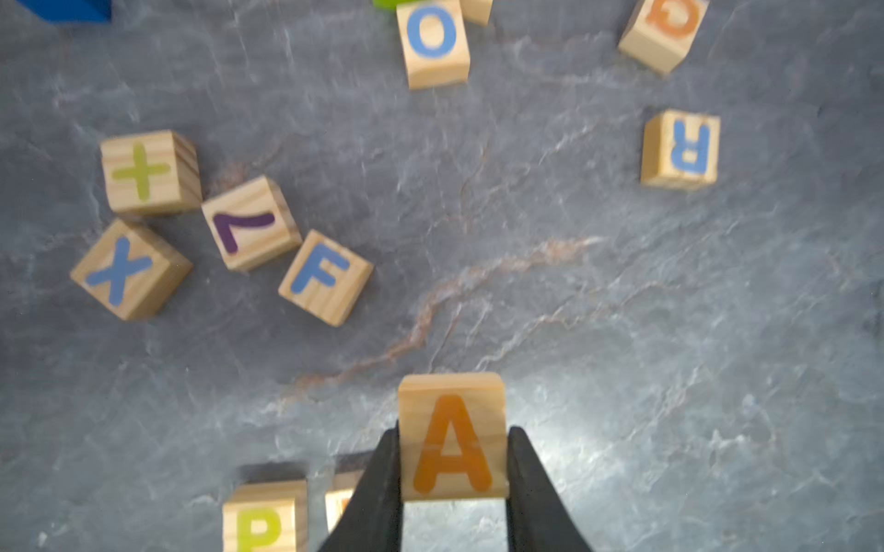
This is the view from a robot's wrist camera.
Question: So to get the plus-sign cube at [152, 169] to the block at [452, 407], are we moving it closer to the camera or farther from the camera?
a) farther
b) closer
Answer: b)

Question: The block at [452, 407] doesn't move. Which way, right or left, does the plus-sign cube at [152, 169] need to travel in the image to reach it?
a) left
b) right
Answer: b)

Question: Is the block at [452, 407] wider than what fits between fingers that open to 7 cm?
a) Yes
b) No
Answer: b)

